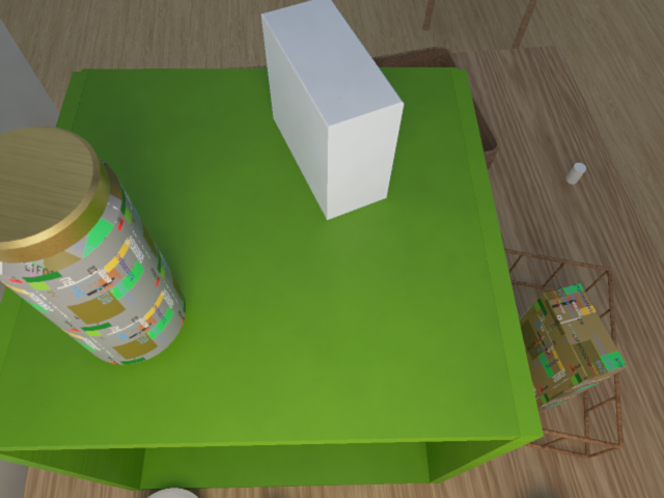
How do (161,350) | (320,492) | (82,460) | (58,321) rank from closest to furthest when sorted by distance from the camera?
(58,321), (161,350), (82,460), (320,492)

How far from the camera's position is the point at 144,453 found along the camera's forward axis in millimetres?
565

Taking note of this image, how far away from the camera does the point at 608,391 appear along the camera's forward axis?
619mm

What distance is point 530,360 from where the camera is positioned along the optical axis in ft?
1.806

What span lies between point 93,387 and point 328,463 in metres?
0.326

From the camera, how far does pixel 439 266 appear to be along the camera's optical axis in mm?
353

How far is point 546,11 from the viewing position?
227.4cm

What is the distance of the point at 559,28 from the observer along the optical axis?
7.289 ft

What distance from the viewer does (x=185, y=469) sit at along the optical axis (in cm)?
55.8

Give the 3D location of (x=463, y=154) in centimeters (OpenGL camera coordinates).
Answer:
(10.2, 7.4, -40.1)

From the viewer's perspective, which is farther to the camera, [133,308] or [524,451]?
[524,451]

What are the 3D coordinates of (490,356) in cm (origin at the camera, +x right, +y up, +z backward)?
(9.9, -6.7, -32.3)

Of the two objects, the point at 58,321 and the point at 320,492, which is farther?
the point at 320,492

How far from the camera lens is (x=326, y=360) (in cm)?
32.0

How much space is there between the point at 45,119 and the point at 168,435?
77.3 centimetres

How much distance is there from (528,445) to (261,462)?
11.79 inches

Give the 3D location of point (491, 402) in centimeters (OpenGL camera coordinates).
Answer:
(9.5, -9.2, -30.9)

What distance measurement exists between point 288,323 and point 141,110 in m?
0.221

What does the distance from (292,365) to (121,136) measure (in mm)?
230

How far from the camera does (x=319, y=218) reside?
37.1 centimetres

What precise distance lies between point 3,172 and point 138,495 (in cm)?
46.6

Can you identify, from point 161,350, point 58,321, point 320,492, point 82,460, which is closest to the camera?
point 58,321

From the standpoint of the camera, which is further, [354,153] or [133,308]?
[354,153]
